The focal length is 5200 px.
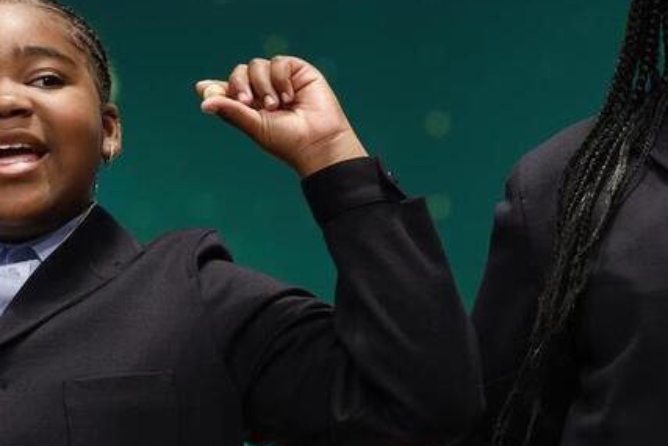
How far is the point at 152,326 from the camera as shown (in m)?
4.85

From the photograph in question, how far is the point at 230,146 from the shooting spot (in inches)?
375

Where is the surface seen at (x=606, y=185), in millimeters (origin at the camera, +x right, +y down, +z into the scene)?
(257, -35, 4911)

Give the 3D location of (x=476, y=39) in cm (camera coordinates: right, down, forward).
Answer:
(26, -34, 954)

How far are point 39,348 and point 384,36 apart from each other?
187 inches

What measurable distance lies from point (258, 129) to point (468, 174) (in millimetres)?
4635

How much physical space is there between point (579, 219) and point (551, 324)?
4.9 inches

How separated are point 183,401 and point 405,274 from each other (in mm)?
248

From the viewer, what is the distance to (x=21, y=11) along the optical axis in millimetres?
5092

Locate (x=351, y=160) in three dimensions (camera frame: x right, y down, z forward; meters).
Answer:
(0.02, -0.06, 4.80)

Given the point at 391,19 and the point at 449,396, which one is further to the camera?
the point at 391,19

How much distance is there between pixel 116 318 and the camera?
16.0 feet

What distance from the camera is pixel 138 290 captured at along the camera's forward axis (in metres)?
4.92

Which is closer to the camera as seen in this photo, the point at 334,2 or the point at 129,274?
the point at 129,274

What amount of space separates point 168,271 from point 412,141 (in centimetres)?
456

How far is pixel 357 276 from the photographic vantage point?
15.4ft

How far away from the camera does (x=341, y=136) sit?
4836 millimetres

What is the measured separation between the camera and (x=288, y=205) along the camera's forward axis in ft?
31.2

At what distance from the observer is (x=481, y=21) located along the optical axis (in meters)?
9.55

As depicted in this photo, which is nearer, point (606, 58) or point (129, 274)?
point (129, 274)

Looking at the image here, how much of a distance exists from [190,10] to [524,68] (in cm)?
63
